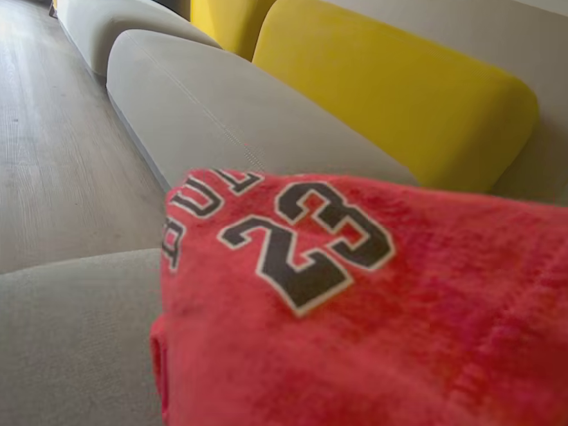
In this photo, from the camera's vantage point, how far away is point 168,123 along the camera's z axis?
78.5 centimetres

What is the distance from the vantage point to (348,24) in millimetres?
1011

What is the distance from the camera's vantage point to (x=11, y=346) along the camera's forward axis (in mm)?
182

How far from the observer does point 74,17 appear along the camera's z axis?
1.396 m

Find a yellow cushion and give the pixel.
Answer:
[389, 91]

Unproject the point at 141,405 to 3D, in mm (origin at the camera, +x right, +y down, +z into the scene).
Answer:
(-80, 108, 176)

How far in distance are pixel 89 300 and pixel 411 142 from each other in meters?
0.853

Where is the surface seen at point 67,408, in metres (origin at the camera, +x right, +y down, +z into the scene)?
(-0.116, 0.105, 0.165)

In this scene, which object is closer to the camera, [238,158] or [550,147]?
[238,158]

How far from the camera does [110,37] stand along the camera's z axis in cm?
114.5

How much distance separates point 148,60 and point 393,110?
28.17 inches

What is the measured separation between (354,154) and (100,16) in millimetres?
1176

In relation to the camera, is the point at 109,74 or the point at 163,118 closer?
the point at 163,118

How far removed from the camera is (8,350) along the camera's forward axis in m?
0.180

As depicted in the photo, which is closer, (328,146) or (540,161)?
(328,146)

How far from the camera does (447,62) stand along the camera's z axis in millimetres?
799

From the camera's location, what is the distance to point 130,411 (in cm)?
17.2

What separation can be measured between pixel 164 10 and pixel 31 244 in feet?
4.186

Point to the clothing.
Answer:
[389, 340]
